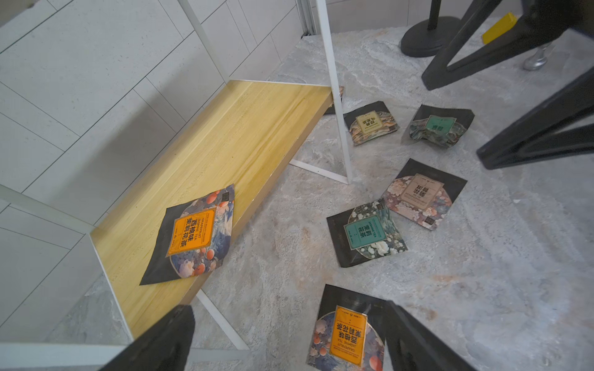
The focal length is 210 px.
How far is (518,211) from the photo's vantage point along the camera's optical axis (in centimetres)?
24.6

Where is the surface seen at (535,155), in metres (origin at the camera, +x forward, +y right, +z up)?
(0.111, 0.132, 0.020)

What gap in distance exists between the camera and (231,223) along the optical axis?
18.0 cm

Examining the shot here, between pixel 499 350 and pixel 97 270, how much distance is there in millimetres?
706

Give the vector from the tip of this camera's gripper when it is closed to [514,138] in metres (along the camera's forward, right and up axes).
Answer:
(0.015, 0.120, 0.078)

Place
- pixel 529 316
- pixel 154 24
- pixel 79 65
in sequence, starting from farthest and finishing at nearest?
pixel 154 24, pixel 79 65, pixel 529 316

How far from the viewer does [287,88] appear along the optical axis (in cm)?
25.0

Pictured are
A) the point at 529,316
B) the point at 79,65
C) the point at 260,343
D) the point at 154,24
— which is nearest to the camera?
the point at 529,316

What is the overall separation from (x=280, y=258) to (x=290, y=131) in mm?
193

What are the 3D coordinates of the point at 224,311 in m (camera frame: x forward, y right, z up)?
(0.316, -0.097, -0.165)

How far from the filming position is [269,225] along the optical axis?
36.3 centimetres

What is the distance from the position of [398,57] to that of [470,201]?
347 mm

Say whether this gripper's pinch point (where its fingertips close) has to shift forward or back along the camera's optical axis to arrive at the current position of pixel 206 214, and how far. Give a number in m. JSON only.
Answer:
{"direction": "forward", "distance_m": 0.098}

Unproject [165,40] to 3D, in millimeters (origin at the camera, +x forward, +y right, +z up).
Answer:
(454, -270, 316)

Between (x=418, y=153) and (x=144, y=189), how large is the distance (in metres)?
0.397

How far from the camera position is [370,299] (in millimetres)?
255

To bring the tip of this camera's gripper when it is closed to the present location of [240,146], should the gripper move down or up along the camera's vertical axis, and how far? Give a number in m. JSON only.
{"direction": "up", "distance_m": 0.100}

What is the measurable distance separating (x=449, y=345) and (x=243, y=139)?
0.297m

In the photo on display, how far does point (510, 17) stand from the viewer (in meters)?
0.360

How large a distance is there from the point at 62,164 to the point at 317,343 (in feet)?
1.828

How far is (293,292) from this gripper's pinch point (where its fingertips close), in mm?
213

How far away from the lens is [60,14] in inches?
13.63

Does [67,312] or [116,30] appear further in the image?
[67,312]

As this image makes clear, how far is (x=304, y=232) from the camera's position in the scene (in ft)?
1.090

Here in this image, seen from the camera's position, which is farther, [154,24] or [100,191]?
[100,191]

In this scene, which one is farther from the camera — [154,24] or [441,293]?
[154,24]

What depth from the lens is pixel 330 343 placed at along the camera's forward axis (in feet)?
0.816
